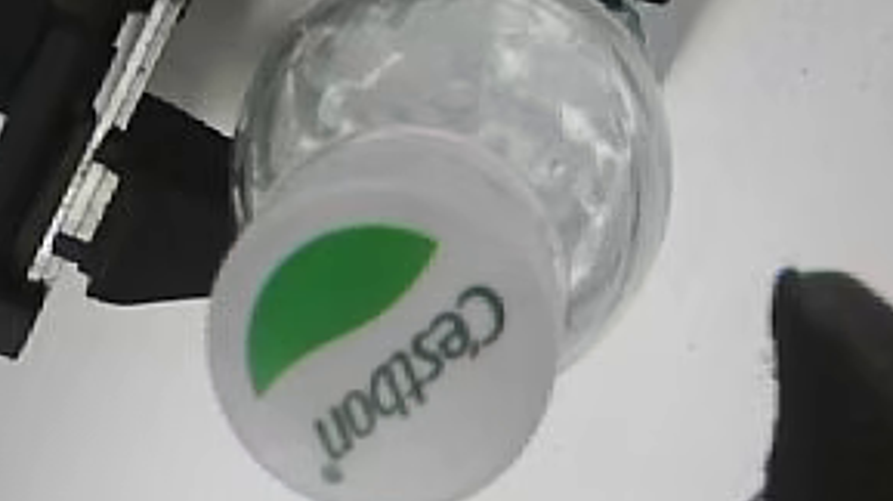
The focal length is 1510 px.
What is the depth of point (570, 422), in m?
0.32
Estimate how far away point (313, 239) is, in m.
0.13
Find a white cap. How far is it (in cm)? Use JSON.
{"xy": [390, 304], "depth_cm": 12.7}
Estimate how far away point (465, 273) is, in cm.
12.6
